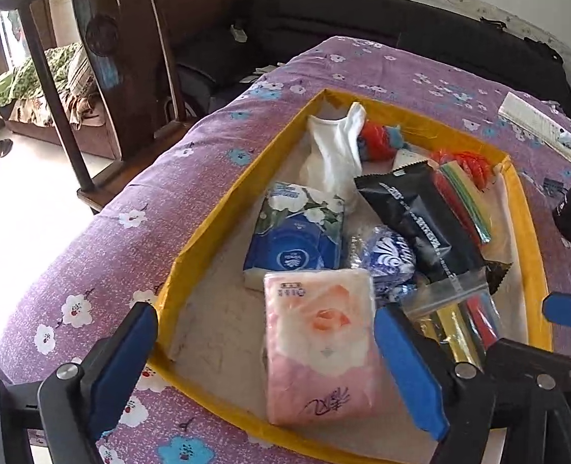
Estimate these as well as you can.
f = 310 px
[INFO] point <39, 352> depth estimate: 138 mm
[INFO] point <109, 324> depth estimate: 162 mm
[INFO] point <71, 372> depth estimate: 64 mm
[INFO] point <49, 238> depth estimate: 1104 mm
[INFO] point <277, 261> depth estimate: 184 mm
